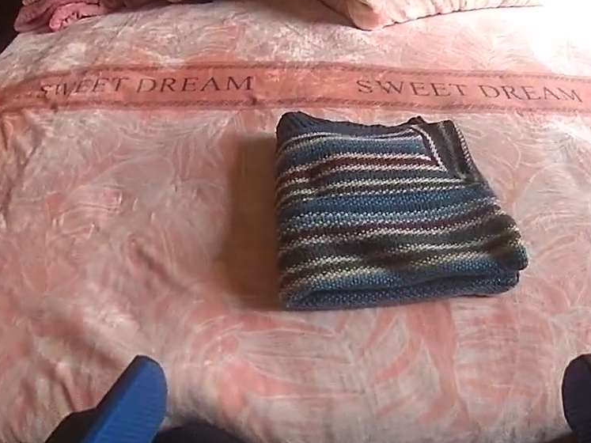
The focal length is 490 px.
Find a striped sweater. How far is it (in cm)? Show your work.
Position in the image: (385, 213)
Opposite edges: (277, 212), (498, 203)
Size in pixels = √((498 − 277)² + (212 − 203)²) = 221 px
True size ≈ 24.0 cm
Depth = focal length × true size / size in pixels = 490 × 24.0 / 221 = 53.2 cm
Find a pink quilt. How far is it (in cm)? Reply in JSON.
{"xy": [86, 217], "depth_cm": 54.3}
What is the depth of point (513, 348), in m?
0.471
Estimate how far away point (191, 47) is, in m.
0.832
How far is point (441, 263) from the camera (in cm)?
47.8
